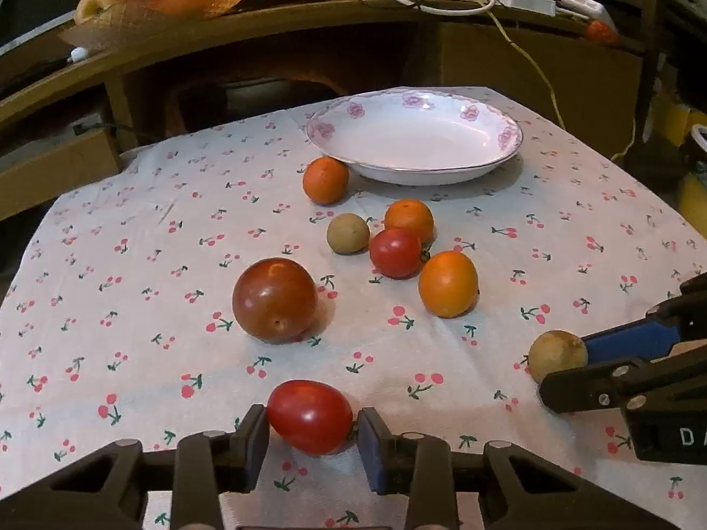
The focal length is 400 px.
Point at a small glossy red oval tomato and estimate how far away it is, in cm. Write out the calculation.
Location: (309, 415)
Endpoints: (270, 395), (350, 436)
Size in the image = sqrt((350 - 270)^2 + (436 - 395)^2) = 90 px
True size ≈ 3.6 cm
Depth = focal length * true size / size in the image = 400 * 3.6 / 90 = 16.0 cm
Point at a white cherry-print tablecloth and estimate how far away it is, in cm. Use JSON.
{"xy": [138, 294], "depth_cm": 24.6}
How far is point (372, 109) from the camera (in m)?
0.358
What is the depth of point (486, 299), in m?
0.210
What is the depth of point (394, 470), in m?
0.105
